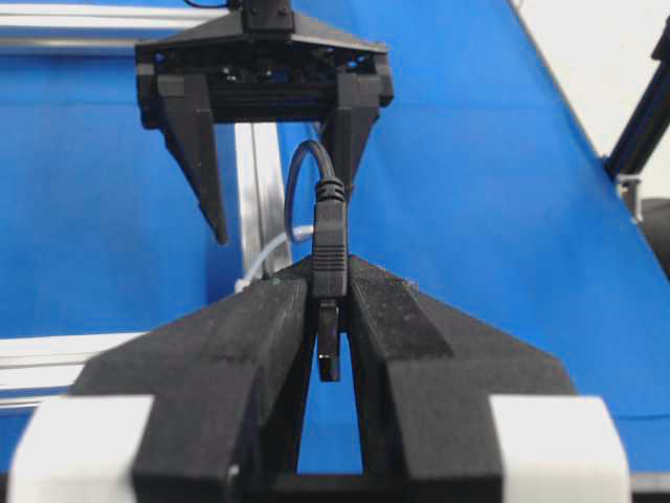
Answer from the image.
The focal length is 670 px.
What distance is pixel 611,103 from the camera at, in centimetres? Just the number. 139.5
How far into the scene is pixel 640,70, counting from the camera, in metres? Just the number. 1.498
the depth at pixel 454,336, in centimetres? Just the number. 8.7
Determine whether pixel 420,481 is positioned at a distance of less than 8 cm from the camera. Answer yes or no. Yes
